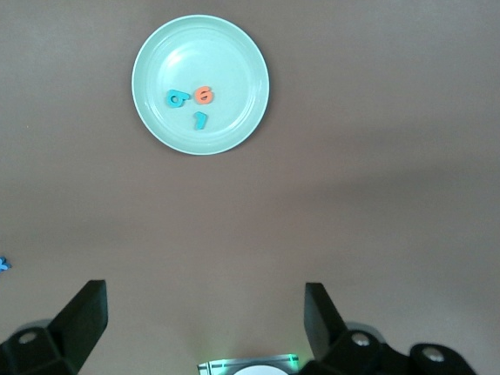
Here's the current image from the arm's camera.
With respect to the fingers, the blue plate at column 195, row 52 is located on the left.
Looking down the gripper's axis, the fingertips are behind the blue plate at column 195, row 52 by 35 centimeters.
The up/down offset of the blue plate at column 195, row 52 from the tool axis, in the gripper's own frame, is 19 centimeters up.
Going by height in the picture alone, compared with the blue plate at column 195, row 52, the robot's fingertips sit lower.
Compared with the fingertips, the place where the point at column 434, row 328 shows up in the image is lower.
